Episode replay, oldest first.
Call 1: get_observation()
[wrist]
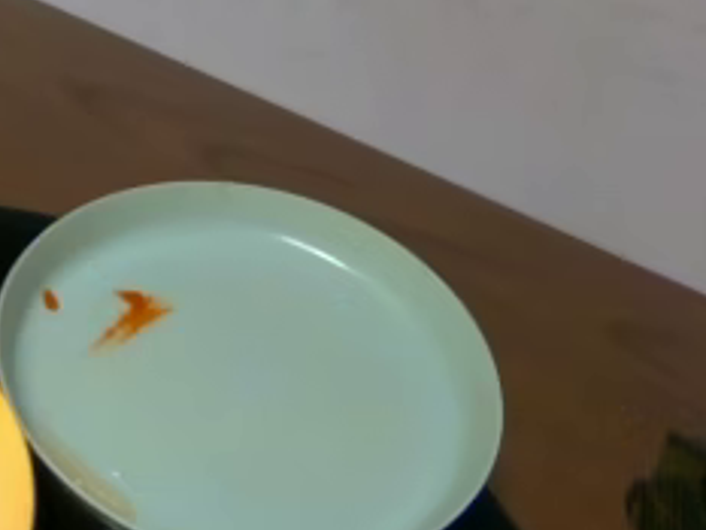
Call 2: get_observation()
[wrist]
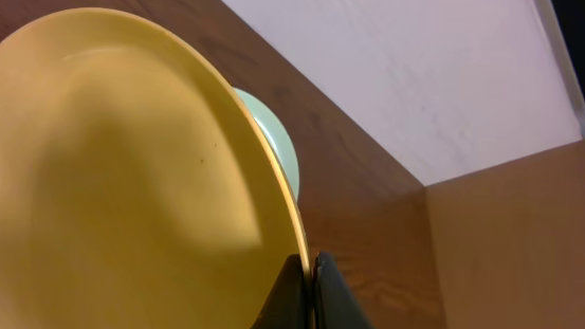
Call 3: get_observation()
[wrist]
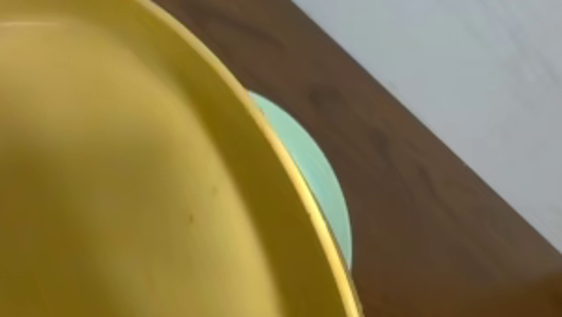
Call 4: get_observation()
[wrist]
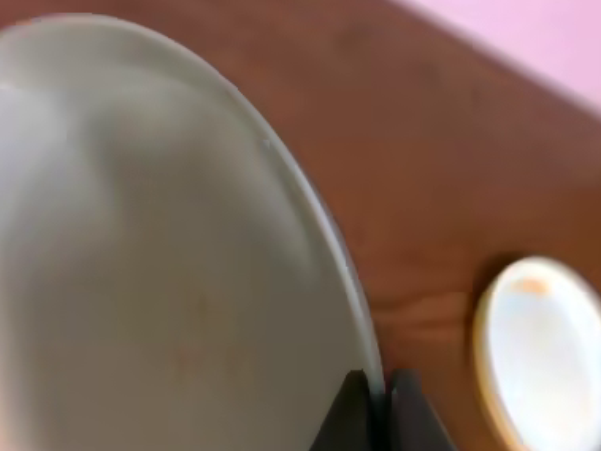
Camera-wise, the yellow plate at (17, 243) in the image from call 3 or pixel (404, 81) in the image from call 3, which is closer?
yellow plate at (17, 243) in the image from call 3
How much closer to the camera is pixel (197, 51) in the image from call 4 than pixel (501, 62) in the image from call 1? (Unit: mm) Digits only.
224
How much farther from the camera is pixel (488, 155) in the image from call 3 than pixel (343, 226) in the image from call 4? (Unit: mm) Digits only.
331
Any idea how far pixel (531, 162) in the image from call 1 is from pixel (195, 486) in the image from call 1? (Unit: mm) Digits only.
364
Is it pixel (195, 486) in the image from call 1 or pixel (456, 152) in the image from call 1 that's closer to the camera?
pixel (195, 486) in the image from call 1
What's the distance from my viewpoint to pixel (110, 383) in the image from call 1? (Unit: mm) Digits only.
358
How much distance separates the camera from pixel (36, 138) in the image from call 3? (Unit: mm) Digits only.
149
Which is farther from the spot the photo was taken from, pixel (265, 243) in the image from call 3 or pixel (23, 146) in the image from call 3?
pixel (23, 146) in the image from call 3
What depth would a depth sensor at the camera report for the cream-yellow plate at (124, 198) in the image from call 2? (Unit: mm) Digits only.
143
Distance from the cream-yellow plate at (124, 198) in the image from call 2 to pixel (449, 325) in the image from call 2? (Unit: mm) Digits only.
774
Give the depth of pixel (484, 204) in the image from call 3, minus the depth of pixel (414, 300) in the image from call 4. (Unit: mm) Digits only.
340
